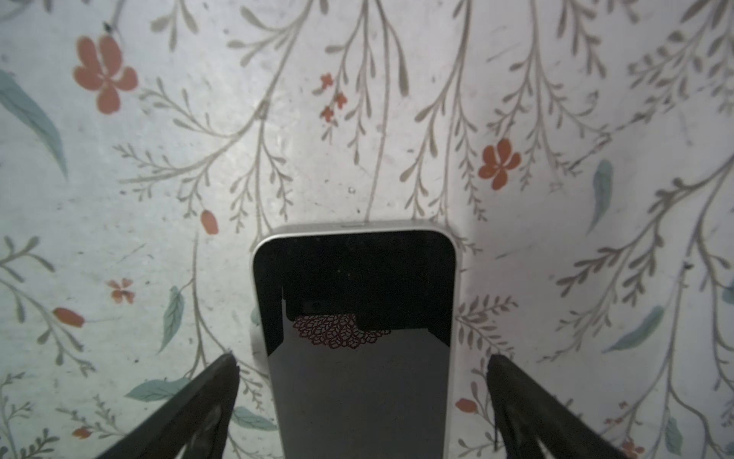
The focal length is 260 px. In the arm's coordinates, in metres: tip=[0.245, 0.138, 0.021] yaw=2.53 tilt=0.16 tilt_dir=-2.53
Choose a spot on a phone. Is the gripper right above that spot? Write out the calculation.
Phone: at (357, 317)
Spot straight below the gripper: (364, 347)
Error right in the picture ≈ -0.003 m
Error up in the picture ≈ 0.014 m
Picture right, in the arm's axes = (cos(yaw), sin(yaw)) = (cos(2.53), sin(2.53)) = (-0.819, 0.574)
Picture up, in the arm's axes = (-sin(yaw), cos(yaw)) = (-0.574, -0.819)
Move = error right * picture right + error up * picture up = -0.003 * (-0.819, 0.574) + 0.014 * (-0.574, -0.819) = (-0.006, -0.013) m
Goal = tip + move = (0.245, 0.138) + (-0.006, -0.013) = (0.239, 0.125) m
Length of the move = sqrt((-0.006)^2 + (-0.013)^2) = 0.014 m
Lined up (within 0.02 m)? 0.014 < 0.02, so yes
